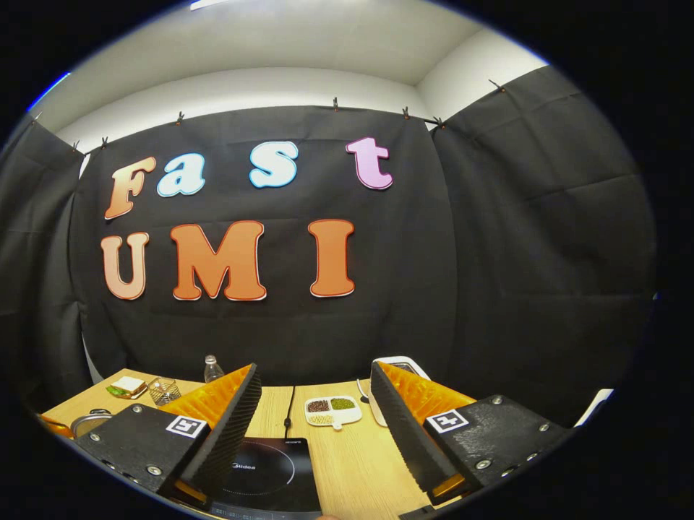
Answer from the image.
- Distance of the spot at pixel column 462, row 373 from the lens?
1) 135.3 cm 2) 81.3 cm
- 2)
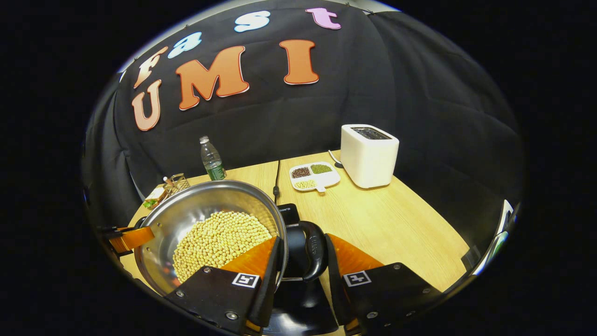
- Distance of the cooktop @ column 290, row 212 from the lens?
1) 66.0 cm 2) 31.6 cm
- 2)
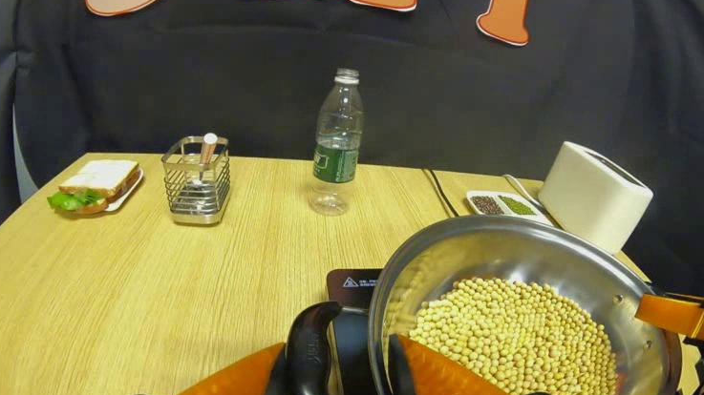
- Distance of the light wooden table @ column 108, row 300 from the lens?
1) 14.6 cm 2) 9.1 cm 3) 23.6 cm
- 3)
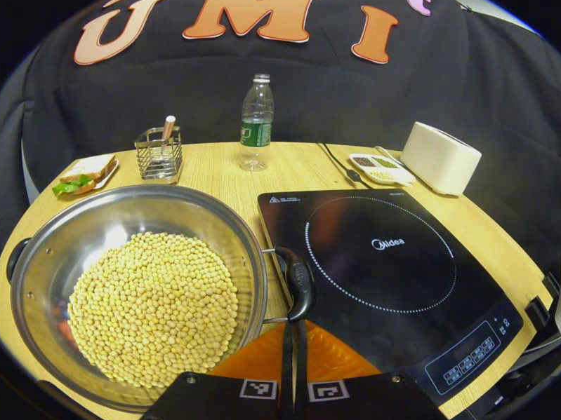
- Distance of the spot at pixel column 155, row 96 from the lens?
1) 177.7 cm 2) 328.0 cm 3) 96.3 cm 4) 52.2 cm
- 4)
